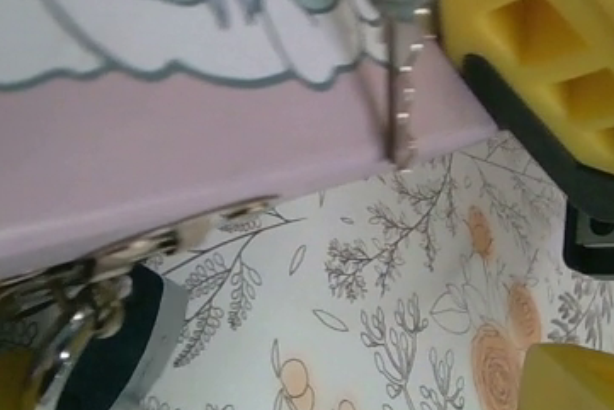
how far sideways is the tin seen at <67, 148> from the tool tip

left: 0.6 inches

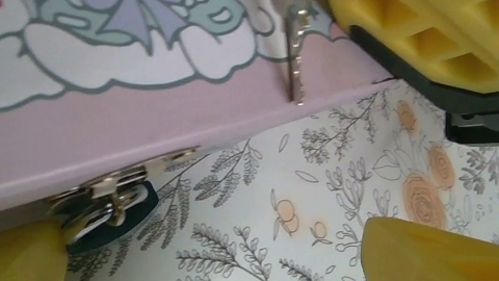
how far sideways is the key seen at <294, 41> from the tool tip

right: 0.6 inches

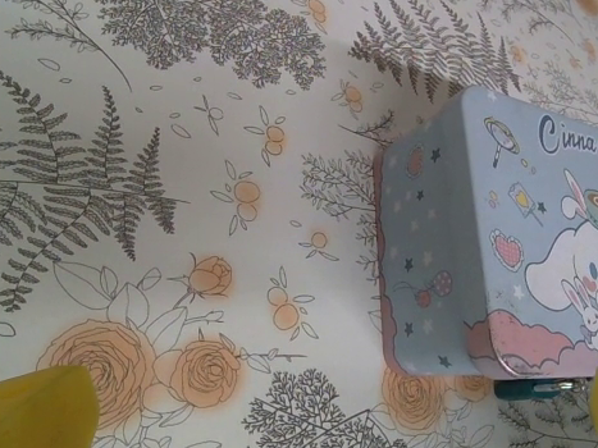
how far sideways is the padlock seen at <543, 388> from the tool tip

right: 4.1 inches

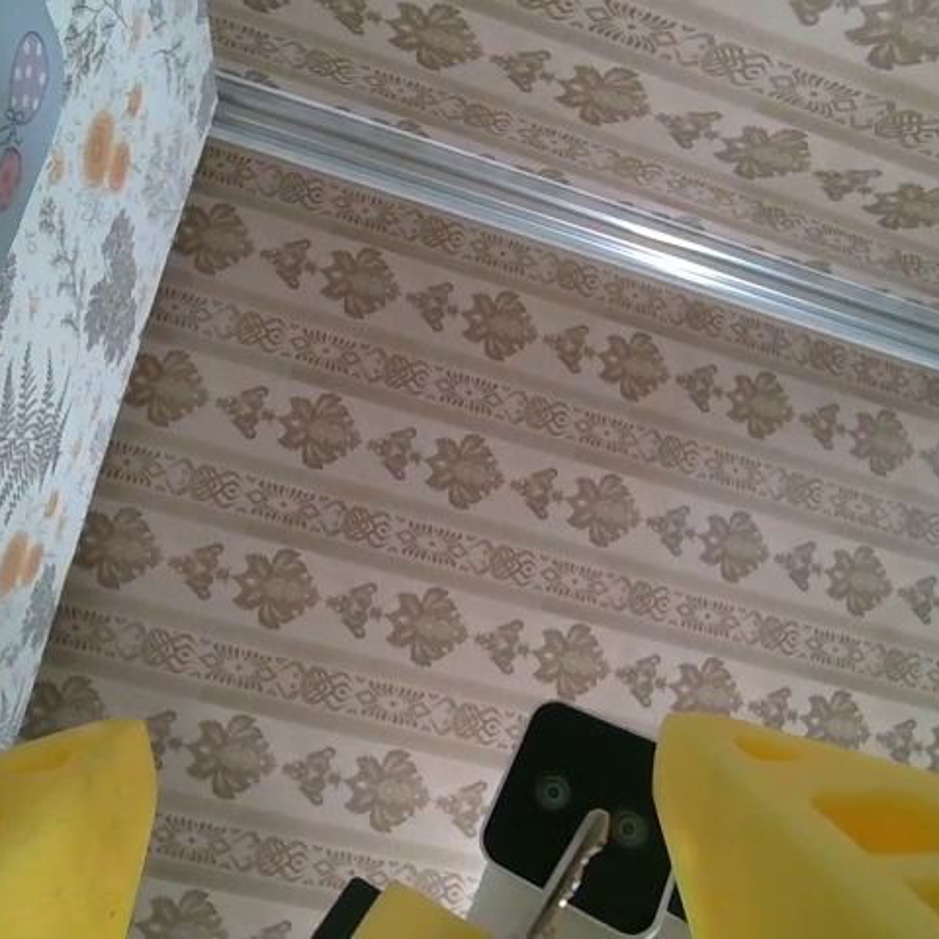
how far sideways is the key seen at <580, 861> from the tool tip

right: 1.5 inches

